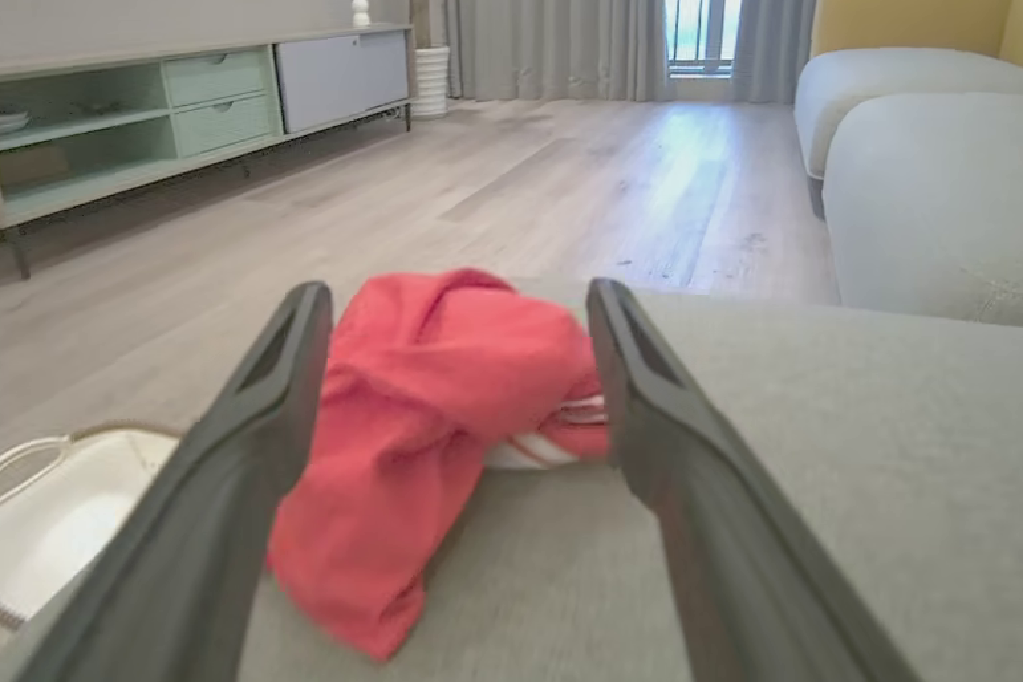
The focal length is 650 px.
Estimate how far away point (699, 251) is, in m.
1.570
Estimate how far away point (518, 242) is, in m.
1.679
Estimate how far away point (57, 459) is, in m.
0.729
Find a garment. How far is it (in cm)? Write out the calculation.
Pixel: (463, 357)
Endpoints: (272, 569), (554, 303)
Size in the image = √((554 - 272)² + (569 - 303)²) = 388 px
Actual size ≈ 16.0 cm
Distance = focal length · actual size / size in the image = 650 · 16.0 / 388 = 26.8 cm
